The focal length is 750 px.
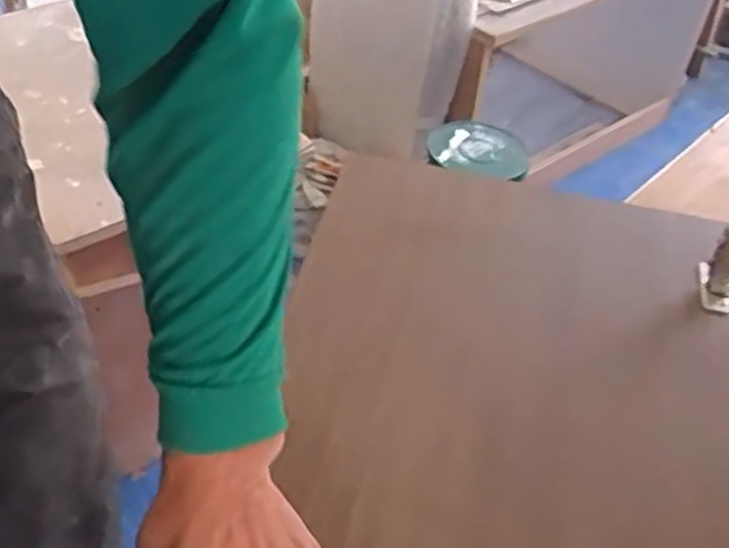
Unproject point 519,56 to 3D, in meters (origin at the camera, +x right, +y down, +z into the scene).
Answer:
(0.463, -0.650, 2.273)

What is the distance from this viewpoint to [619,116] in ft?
7.027

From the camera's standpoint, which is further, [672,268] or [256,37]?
[672,268]

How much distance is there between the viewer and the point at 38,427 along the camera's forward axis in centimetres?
53.2

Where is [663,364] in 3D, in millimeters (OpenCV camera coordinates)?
(248, 75, 637)

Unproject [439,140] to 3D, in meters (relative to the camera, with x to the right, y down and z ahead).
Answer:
(0.128, -0.229, 1.299)

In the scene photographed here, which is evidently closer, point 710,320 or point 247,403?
point 247,403

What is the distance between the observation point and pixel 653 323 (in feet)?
2.214

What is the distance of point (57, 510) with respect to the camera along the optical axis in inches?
22.25

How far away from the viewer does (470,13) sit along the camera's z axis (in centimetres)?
140.2

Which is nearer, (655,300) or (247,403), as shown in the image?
(247,403)

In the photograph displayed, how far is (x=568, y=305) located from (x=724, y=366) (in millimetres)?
136

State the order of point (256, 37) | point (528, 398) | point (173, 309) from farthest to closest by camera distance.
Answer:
1. point (528, 398)
2. point (173, 309)
3. point (256, 37)

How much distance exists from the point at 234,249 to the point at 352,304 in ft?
1.090

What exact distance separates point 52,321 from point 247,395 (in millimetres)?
210

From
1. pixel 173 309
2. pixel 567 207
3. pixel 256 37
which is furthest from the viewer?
pixel 567 207

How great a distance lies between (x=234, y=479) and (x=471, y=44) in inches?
47.07

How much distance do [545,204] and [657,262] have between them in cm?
14.4

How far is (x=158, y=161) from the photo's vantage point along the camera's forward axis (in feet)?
1.135

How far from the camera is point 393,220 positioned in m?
0.772

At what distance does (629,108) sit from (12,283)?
1910 mm

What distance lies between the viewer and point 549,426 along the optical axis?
0.596 metres

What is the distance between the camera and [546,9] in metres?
1.484
